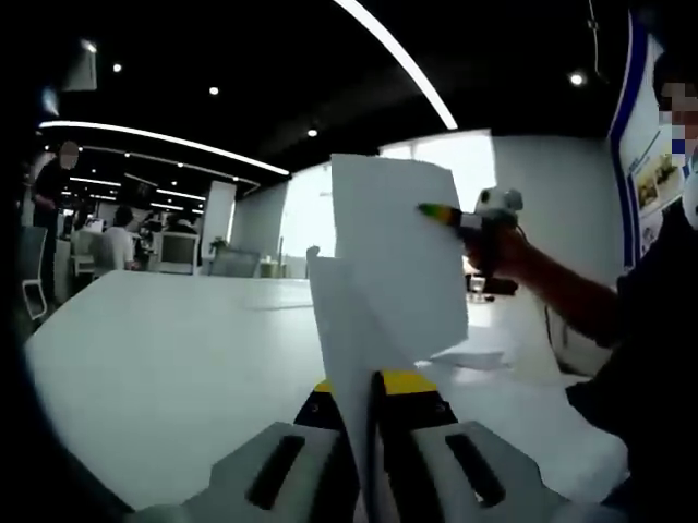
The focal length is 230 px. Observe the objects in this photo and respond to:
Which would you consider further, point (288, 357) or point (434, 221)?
point (434, 221)

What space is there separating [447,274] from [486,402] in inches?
8.29

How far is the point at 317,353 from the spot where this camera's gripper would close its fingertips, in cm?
18.8

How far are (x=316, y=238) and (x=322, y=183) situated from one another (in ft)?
3.470

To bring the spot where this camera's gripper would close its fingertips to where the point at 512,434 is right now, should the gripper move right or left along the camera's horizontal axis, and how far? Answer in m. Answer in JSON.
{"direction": "right", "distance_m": 0.119}

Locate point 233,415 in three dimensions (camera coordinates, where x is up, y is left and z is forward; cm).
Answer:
(-11.5, 10.0, 12.2)

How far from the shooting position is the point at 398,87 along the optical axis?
222.3 centimetres

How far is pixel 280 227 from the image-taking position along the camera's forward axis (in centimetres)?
466.2

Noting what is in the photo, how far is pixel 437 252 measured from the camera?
0.340 metres

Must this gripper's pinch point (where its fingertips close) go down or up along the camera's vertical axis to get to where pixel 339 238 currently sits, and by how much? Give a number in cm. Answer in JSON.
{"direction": "up", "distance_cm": 8.3}

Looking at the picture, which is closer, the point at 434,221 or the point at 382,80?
the point at 434,221

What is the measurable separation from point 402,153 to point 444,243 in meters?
3.153

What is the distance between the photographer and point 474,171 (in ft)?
7.814

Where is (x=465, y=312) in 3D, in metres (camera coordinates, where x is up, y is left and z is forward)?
(-0.082, -0.164, 0.353)

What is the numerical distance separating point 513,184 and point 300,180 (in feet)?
13.038

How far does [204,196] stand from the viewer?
485.0 cm

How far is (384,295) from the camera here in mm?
317

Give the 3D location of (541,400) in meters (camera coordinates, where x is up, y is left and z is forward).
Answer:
(-0.145, -0.185, 0.155)

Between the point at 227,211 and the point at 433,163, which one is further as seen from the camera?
the point at 227,211

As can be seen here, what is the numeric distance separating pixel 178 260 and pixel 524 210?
356.3cm

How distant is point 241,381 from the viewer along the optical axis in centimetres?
17.5

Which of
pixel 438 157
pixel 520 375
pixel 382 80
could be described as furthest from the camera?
pixel 438 157

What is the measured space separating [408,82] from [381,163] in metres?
2.747

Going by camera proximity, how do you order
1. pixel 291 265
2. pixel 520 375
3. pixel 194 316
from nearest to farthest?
pixel 520 375, pixel 194 316, pixel 291 265

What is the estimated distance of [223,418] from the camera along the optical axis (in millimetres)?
114

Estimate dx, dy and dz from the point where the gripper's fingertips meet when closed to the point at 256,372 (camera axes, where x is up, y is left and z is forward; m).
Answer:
(-0.065, 0.113, 0.078)

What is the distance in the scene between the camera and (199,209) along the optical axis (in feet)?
16.244
